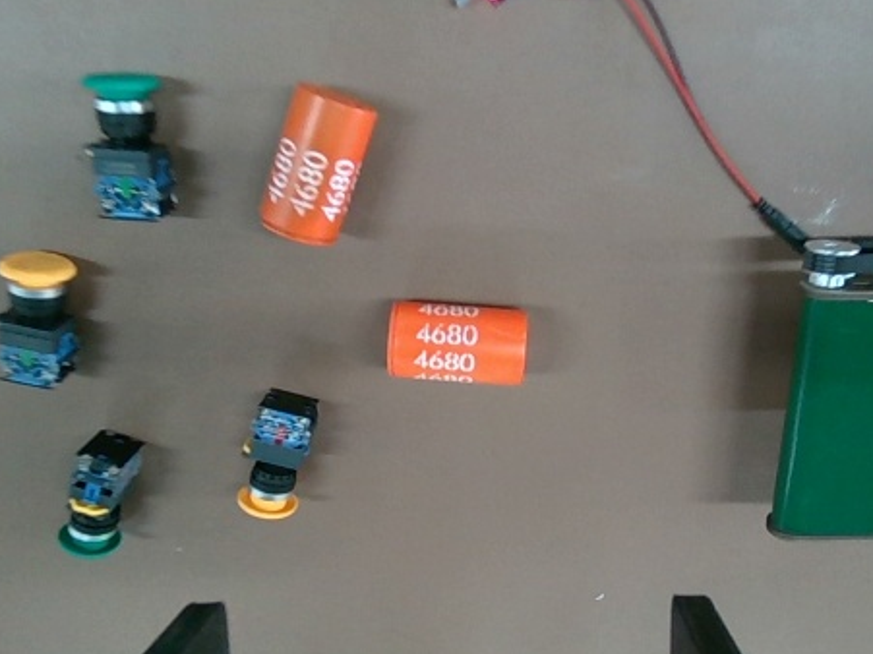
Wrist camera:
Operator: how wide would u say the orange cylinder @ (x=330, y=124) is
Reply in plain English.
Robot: Somewhere near 0.045 m.
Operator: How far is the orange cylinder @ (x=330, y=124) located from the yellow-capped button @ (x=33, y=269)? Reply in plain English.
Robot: Best guess: 0.200 m.
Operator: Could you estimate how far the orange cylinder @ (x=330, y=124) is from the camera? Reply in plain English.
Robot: Somewhere near 0.394 m.
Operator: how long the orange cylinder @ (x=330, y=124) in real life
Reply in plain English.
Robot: It measures roughly 0.081 m.
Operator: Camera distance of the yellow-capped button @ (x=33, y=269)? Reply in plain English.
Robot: It's roughly 0.434 m from the lens.
